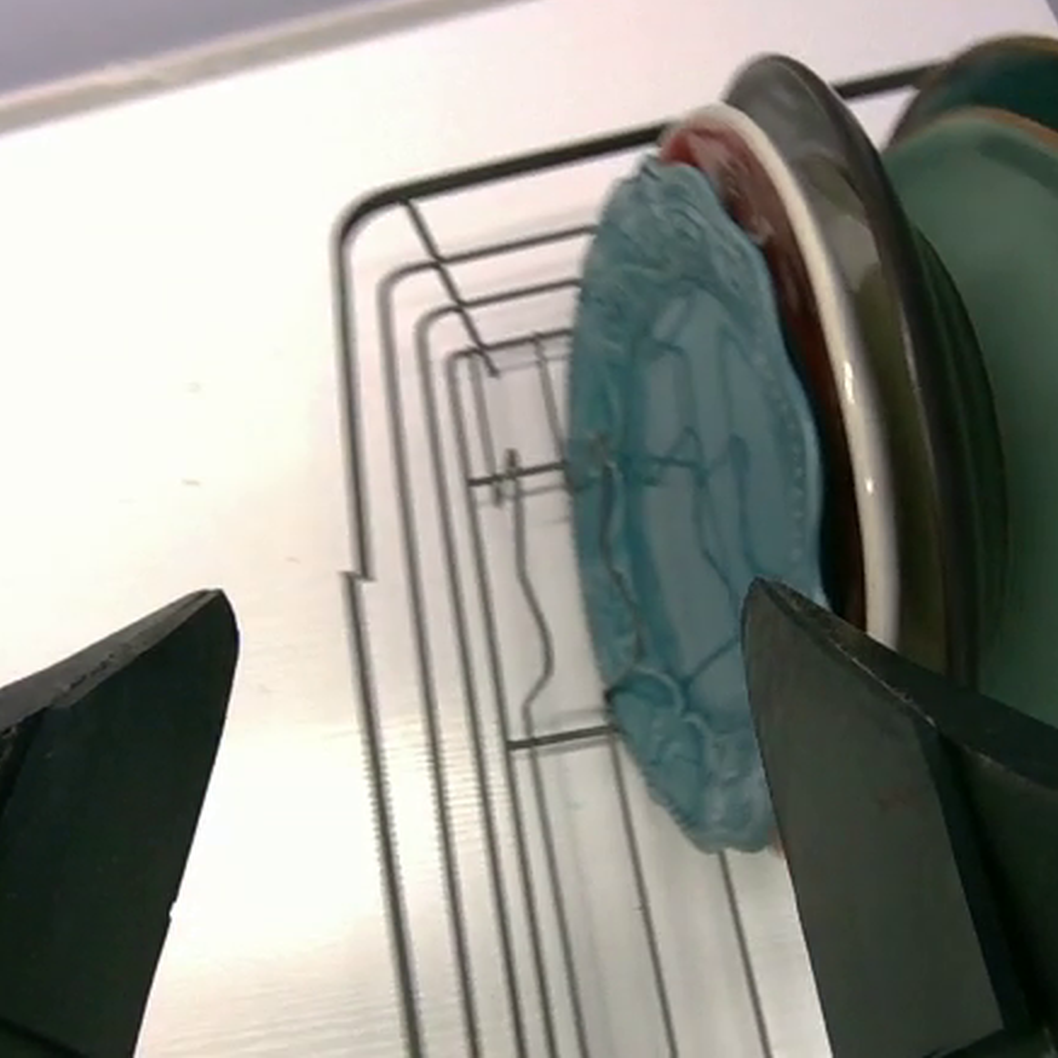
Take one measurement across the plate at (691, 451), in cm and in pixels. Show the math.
True size ≈ 18.9 cm
Edges: (688, 167), (702, 845)
Apparent size = sqrt((702 - 688)^2 + (845 - 167)^2) = 678 px
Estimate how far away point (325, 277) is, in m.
0.47
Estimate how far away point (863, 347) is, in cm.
18.7
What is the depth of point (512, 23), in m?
0.52
